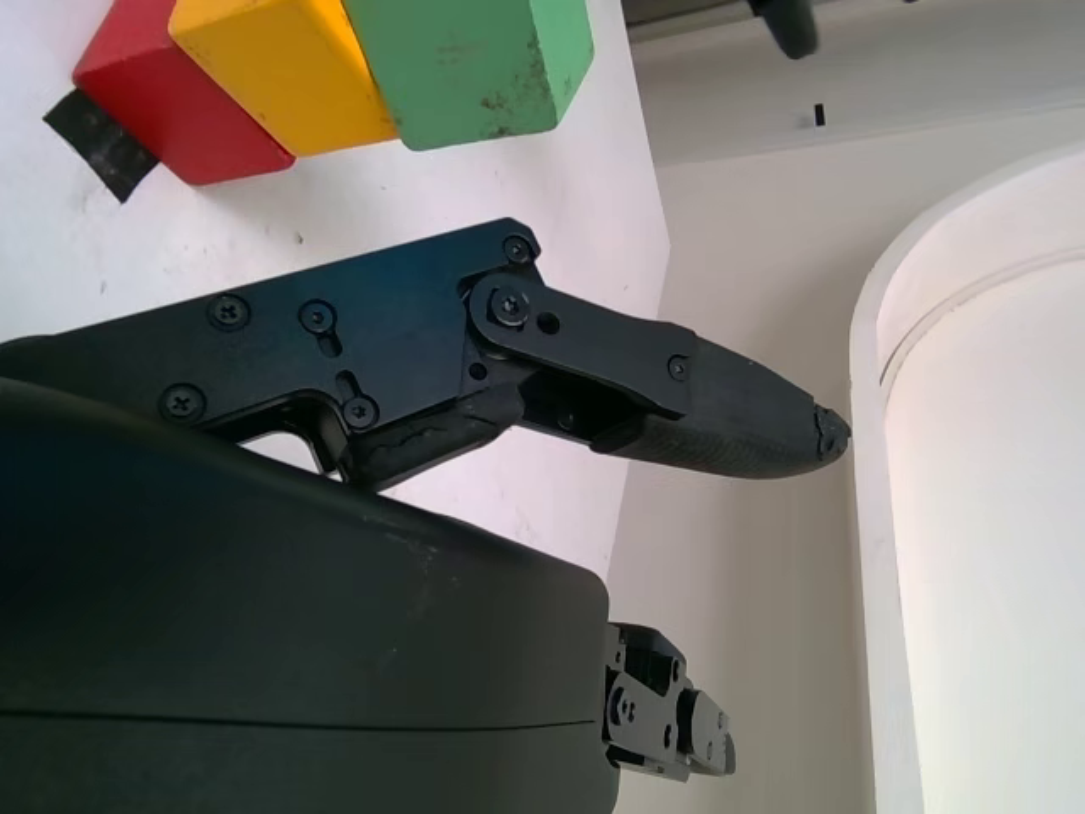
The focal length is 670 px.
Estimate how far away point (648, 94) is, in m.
2.130
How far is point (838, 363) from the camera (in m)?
1.252
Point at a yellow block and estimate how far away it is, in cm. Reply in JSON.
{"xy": [289, 60], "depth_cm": 17.1}
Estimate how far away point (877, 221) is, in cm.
146.7
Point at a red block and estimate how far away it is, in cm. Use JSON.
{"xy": [133, 72], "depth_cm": 18.5}
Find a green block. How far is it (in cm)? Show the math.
Position in the image: (465, 68)
Opposite edges: (375, 74), (584, 74)
Size in pixels = 584 - 375 = 209 px
Real size ≈ 5.8 cm
Depth = focal length * real size / size in pixels = 670 * 5.8 / 209 = 18.6 cm
